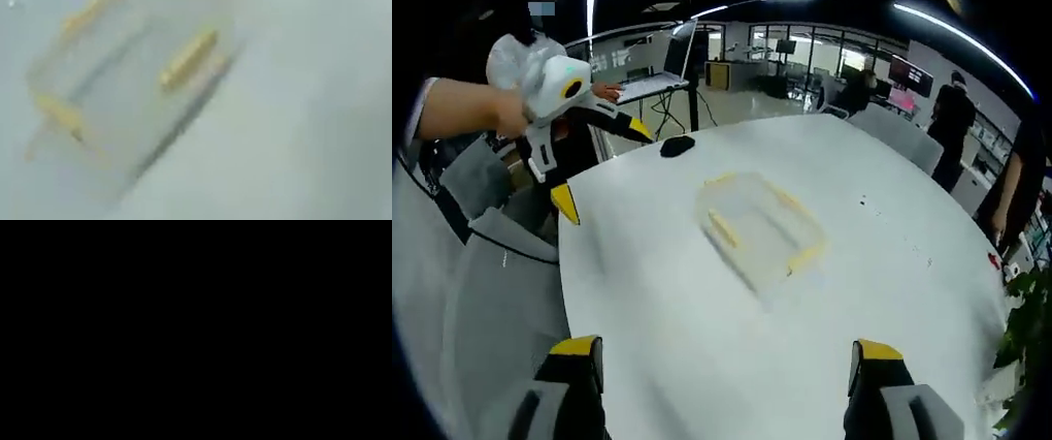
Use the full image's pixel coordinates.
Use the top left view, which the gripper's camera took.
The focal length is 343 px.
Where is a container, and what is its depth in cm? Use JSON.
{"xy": [133, 66], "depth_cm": 33.5}
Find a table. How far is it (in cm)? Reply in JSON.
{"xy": [321, 163], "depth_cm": 25.0}
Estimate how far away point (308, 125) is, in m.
0.27
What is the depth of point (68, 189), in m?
0.26
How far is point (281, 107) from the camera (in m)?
0.29
